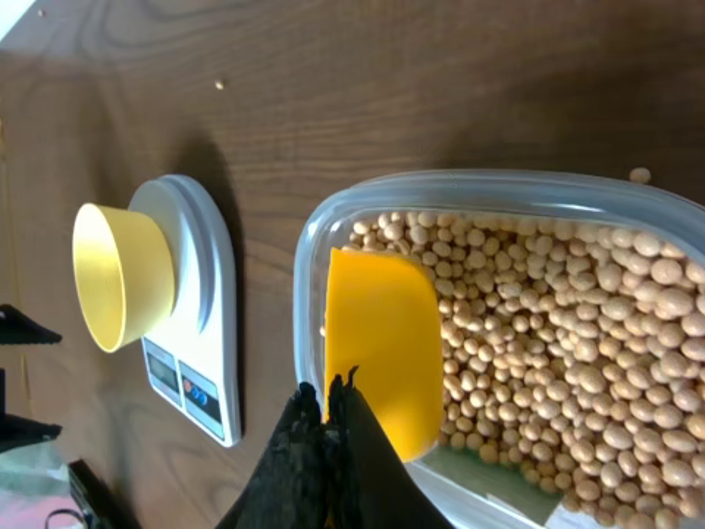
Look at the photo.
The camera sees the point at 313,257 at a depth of 208 millimetres.
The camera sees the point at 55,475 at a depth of 1090 millimetres.
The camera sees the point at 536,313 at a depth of 174 millimetres.
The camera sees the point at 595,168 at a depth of 194 millimetres.
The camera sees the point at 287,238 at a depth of 329 millimetres.
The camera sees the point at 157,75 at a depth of 429 millimetres.
